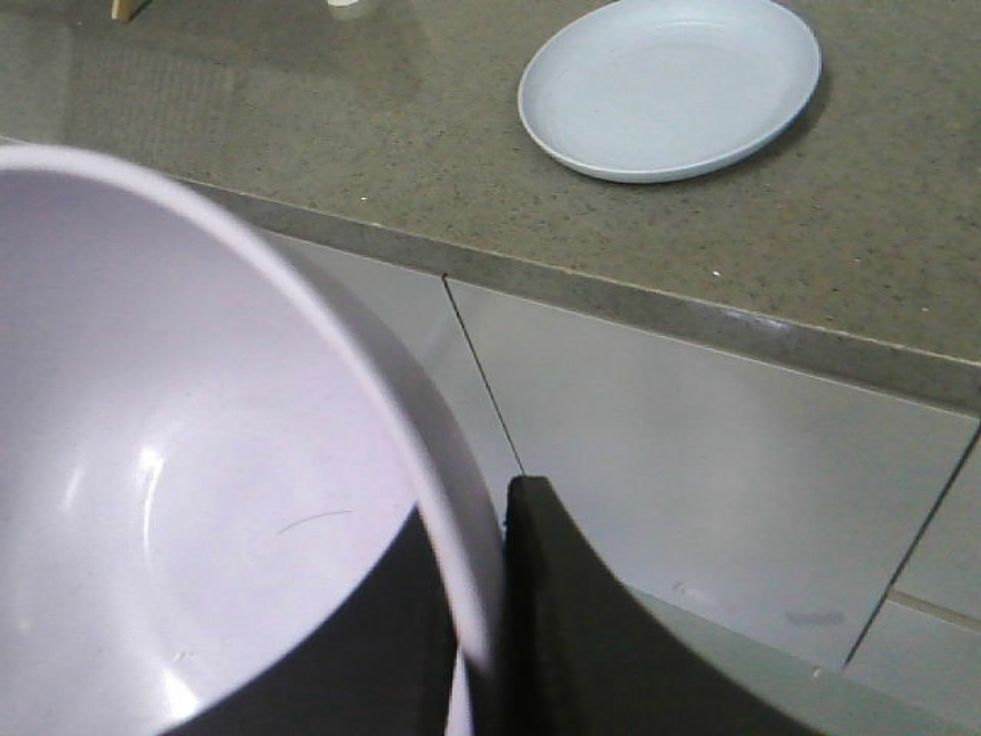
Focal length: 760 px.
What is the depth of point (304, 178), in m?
0.663
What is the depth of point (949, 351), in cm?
42.7
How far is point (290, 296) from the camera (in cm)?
9.7
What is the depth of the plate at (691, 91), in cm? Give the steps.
Actual size ≈ 22.1 cm
Edge pixels: (518, 91), (813, 91)
Size in pixels = 813 − 518 = 295 px
Distance = focal length × actual size / size in pixels = 760 × 22.1 / 295 = 56.9 cm
